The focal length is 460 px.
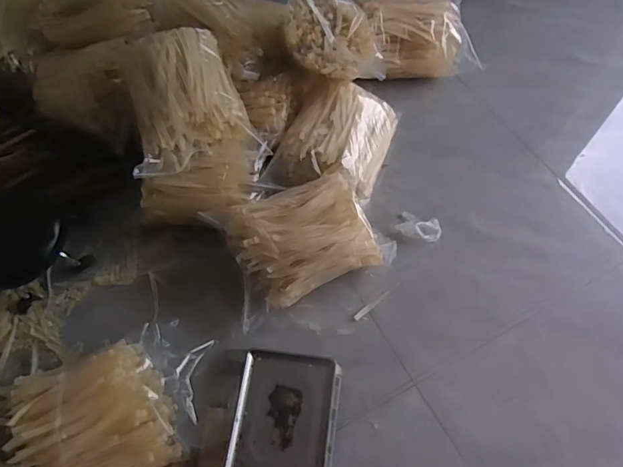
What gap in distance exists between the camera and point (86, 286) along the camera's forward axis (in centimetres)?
145.0

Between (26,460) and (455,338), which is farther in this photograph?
(455,338)

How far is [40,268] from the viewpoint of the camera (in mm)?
1459

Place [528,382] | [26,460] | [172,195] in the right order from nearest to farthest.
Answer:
[26,460]
[528,382]
[172,195]

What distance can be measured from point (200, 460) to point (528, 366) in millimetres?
927

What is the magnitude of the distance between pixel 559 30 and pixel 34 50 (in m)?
2.012

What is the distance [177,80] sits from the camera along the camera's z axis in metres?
1.306

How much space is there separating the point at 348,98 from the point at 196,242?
686 millimetres

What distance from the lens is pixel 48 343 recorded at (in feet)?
4.476

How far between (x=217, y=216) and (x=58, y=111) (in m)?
0.659

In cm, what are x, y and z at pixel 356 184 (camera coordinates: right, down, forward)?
(14.1, -15.6, 146.0)

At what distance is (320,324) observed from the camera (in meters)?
1.352

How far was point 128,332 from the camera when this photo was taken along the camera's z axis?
140.1cm

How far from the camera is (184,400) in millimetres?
1221

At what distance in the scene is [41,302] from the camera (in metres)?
1.433

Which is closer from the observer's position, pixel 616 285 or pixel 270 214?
pixel 270 214

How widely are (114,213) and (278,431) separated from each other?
92.7 cm

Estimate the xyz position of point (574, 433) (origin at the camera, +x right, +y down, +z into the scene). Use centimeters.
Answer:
(68.7, 52.4, 119.5)

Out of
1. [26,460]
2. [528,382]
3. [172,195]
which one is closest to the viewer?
[26,460]

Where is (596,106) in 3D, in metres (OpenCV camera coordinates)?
(1.238, -0.553, 2.038)

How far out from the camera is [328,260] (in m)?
1.312

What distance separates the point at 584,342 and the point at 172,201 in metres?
1.270

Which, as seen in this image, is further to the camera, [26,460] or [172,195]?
[172,195]
